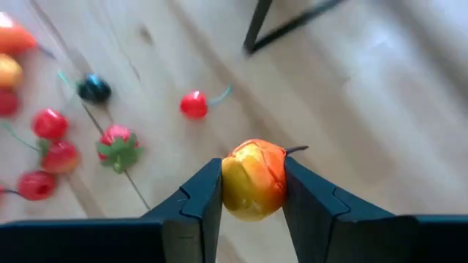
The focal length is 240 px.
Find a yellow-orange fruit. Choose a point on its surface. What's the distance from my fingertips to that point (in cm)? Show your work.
Where the fingertips would meet: at (255, 171), depth ≈ 10.9 cm
Yellow-orange fruit: at (253, 179), depth ≈ 9.0 cm
Forward = object depth − fingertip depth = 9.0 − 10.9 = -1.9 cm
Right of the fingertips ≈ -0.3 cm
Down from the fingertips ≈ 0.0 cm
Straight-line distance = √(forward² + right² + down²) = √((-1.9)² + (-0.3)² + 0.0²) = 1.9 cm
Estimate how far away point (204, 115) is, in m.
0.210
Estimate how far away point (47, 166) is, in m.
0.189
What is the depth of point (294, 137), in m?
0.231
